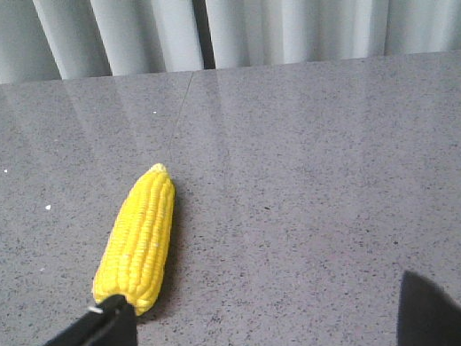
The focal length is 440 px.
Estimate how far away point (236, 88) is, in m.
0.655
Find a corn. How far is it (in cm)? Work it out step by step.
Pixel: (131, 270)
Opposite edges: (113, 228), (168, 245)
Apparent size = √((168 - 113)² + (245 - 228)²) = 58 px
Actual size ≈ 4.6 cm
Depth = focal length × actual size / apparent size = 440 × 4.6 / 58 = 34.9 cm
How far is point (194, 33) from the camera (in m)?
0.696
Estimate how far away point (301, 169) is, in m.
0.484
